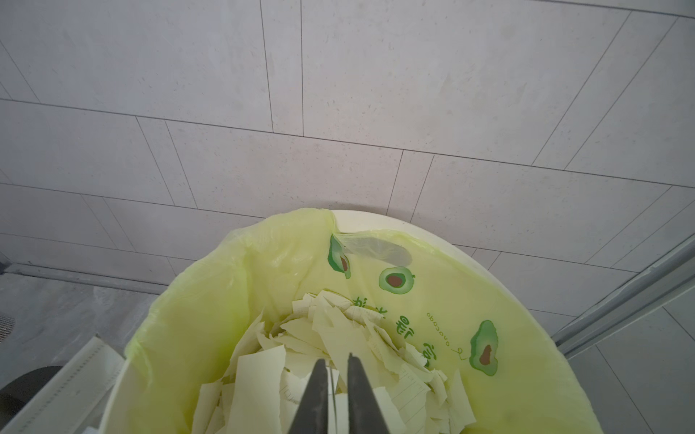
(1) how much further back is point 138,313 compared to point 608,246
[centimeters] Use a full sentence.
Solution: The range offset of point 138,313 beyond point 608,246 is 11.7 centimeters.
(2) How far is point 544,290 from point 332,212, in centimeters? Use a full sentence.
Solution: Measured point to point, point 544,290 and point 332,212 are 41.9 centimeters apart.
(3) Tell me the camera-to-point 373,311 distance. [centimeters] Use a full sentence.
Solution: The range from the camera to point 373,311 is 29.8 centimeters.
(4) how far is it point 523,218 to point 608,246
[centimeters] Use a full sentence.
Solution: The distance from point 523,218 to point 608,246 is 13.4 centimeters.
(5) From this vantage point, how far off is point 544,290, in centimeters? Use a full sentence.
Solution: The estimated depth of point 544,290 from the camera is 42.0 centimeters.
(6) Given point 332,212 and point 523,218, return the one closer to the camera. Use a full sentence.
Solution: Depth-wise, of point 332,212 and point 523,218, the nearer is point 332,212.
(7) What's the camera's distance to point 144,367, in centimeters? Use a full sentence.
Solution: From where the picture was taken, point 144,367 is about 13.9 centimeters away.
